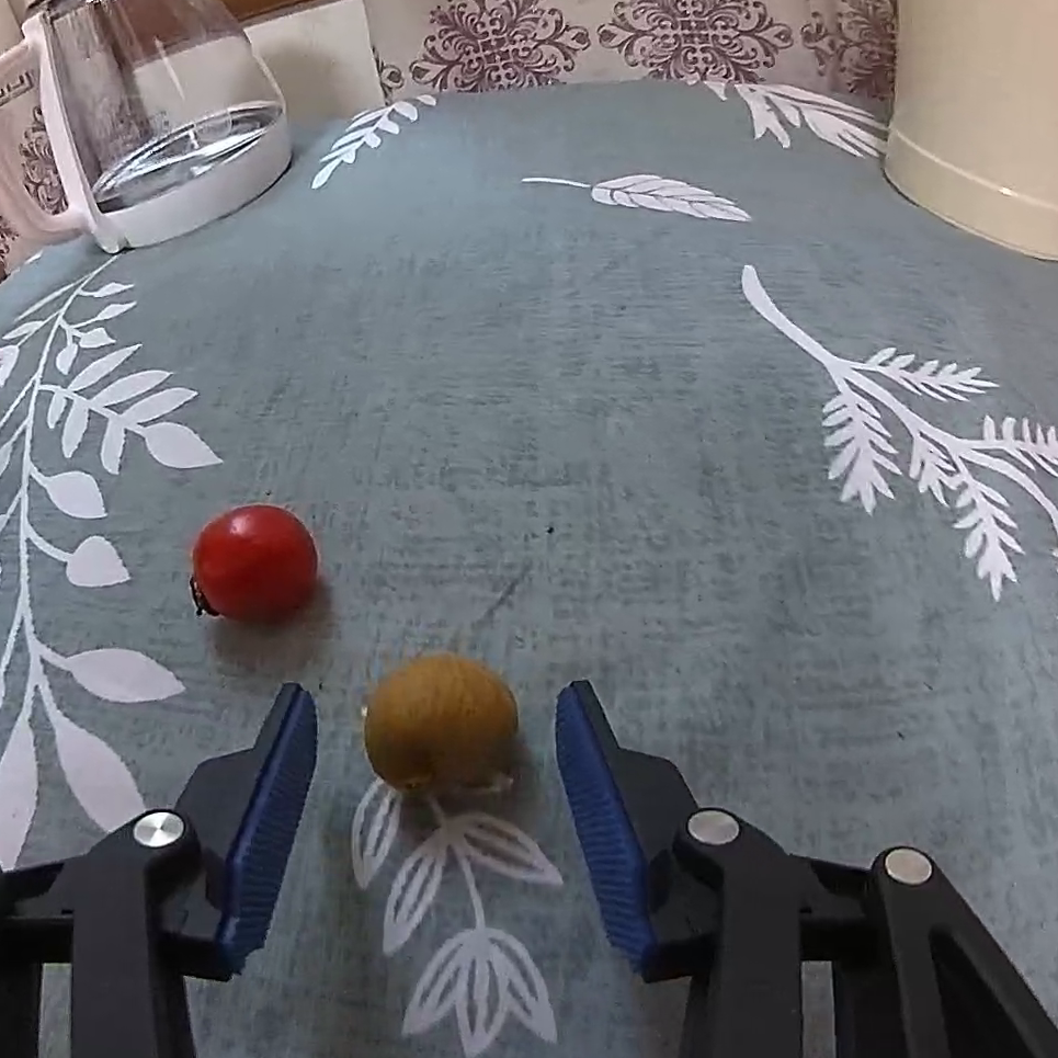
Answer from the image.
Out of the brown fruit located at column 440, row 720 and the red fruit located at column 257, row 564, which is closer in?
brown fruit
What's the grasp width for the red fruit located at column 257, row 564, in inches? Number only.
1.2
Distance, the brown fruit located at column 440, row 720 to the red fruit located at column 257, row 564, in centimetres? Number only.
6.1
